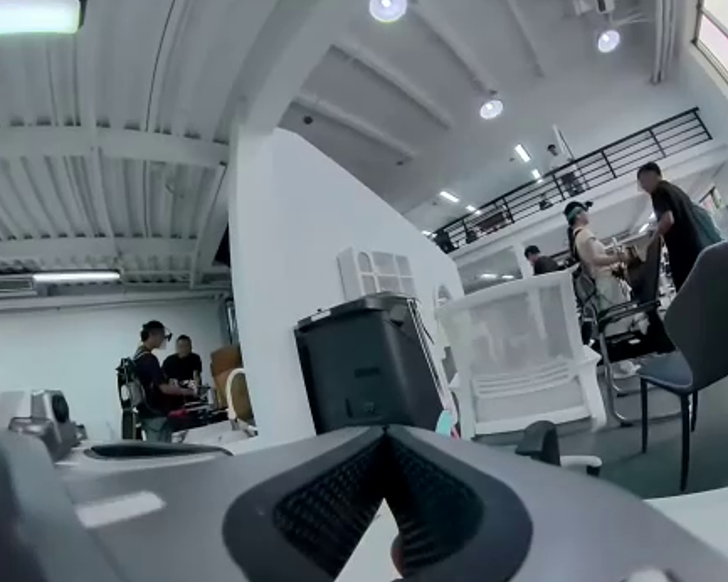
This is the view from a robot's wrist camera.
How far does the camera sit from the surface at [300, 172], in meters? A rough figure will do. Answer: The distance from the camera to the surface at [300, 172] is 2.85m.
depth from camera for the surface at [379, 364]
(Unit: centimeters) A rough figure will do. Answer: The surface at [379, 364] has a depth from the camera of 105cm.
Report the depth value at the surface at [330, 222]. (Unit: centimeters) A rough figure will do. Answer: The distance between the lens and the surface at [330, 222] is 290cm.
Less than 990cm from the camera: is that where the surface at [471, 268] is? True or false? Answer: True
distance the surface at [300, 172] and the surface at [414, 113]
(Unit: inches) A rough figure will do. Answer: The distance from the surface at [300, 172] to the surface at [414, 113] is 157in.
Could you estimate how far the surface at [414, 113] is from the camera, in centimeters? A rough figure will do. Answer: From where the picture was taken, the surface at [414, 113] is about 512cm away.
